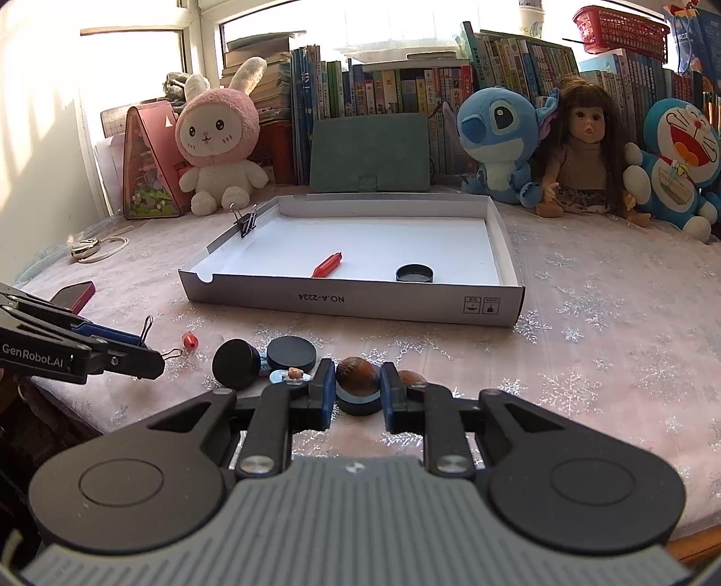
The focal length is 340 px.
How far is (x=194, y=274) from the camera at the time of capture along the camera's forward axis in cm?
28.2

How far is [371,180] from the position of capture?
56.4cm

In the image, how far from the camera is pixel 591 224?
395 mm

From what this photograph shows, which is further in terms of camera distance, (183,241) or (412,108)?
(412,108)

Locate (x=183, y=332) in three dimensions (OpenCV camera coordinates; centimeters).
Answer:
(-15.1, 3.9, 26.2)

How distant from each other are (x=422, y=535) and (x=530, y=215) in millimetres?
488

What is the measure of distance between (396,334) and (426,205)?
0.24 m

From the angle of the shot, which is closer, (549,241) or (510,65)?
(549,241)

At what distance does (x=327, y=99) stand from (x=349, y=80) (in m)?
0.06

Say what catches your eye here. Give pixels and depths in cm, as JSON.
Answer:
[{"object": "brown nut", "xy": [358, 375], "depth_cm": 13.9}]

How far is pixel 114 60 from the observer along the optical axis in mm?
518

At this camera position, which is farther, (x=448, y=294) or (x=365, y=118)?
(x=365, y=118)

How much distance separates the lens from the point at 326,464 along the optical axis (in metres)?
0.06

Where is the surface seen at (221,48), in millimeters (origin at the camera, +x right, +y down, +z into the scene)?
(-409, -723, 767)

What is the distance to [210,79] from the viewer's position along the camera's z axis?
0.81 metres

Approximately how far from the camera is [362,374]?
139mm

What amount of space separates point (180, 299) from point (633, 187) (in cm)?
64.2

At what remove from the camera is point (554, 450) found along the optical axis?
0.05 metres
